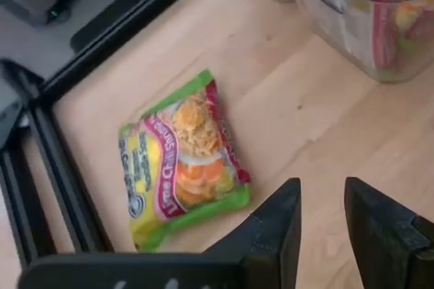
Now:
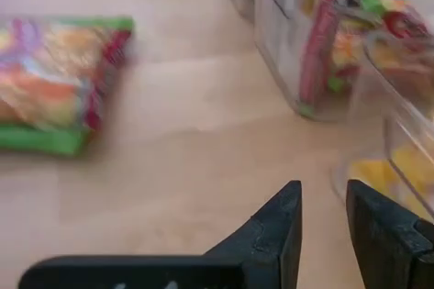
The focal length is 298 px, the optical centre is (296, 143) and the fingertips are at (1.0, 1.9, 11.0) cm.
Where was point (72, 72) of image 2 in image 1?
[211, 149]
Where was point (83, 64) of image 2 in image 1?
[212, 137]
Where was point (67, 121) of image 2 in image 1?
[231, 185]
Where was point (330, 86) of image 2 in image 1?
[403, 46]
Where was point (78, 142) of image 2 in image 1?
[248, 196]
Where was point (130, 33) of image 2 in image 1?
[212, 83]
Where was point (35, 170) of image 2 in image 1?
[230, 221]
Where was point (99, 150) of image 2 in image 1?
[255, 193]
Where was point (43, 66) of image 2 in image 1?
[194, 155]
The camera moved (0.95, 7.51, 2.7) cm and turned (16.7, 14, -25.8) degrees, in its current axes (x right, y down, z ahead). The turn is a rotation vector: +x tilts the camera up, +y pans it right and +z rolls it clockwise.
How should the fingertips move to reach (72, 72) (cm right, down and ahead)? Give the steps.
In image 1: (211, 149)
Lens distortion: small
Without the rotation = (211, 149) rotated by (-16.7, -14, 25.8) degrees = (108, 180)
Parallax in y = 180 - 72 = 108 px
Pixels from centre = 180 - 143 = 37 px
Depth = (focal length * move down - pixels from centre * move ahead) / parallax = (298 * 7.51 - 37 * 2.7) / 108 = (2237.98 - 99.9) / 108 = 2138.08 / 108 = 19.8 cm
Right of the camera: about -15.1 cm
Down from the camera: about -4.8 cm
From the fingertips = (right, down, depth) - fingertips = (-15.1, -4.8, 19.8) - (1.0, 1.9, 11.0) = (-16.1, -6.7, 8.8) cm
Between the fingers? no
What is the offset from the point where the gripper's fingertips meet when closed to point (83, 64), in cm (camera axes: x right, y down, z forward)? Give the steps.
In image 1: (212, 137)
Lens distortion: small
Without the rotation = (212, 137) rotated by (-16.7, -14, 25.8) degrees = (118, 168)
Parallax in y = 168 - 64 = 104 px
Pixels from centre = 168 - 143 = 25 px
Depth = (focal length * move down - pixels from centre * move ahead) / parallax = (298 * 7.51 - 25 * 2.7) / 104 = (2237.98 - 67.5) / 104 = 2170.48 / 104 = 20.9 cm
Right of the camera: about -15.1 cm
Down from the camera: about -5.6 cm
From the fingertips = (right, down, depth) - fingertips = (-15.1, -5.6, 20.9) - (1.0, 1.9, 11.0) = (-16.1, -7.5, 9.9) cm
Between the fingers? no
